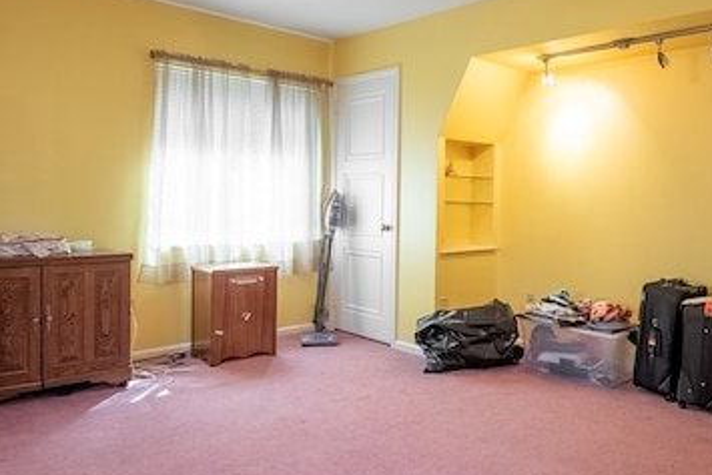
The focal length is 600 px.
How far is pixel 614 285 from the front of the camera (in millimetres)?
4397

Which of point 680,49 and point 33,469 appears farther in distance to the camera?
point 680,49

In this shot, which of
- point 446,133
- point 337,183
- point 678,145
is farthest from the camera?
point 337,183

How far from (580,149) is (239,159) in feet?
9.09

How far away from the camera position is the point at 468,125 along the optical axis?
486cm

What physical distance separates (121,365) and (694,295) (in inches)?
146

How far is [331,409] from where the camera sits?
3615mm

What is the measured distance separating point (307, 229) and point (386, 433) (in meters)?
2.65

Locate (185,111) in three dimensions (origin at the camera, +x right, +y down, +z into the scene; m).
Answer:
(-1.29, -0.99, 4.83)

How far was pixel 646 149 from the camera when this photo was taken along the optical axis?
13.6 ft

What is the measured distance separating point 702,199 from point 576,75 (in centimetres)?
143

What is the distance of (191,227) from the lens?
16.1 ft

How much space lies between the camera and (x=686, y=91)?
387 cm

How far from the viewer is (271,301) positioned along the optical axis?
4.89m

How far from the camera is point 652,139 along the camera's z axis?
410 cm

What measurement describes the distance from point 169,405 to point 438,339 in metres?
1.84

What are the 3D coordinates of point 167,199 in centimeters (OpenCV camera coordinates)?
(-140, -30, 479)

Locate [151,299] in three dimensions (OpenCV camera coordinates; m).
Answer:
(-1.52, 0.46, 4.84)

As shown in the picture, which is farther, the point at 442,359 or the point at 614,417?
the point at 442,359

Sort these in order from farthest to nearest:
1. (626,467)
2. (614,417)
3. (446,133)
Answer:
(446,133), (614,417), (626,467)

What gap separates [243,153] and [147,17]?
1226 millimetres

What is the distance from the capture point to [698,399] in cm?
339
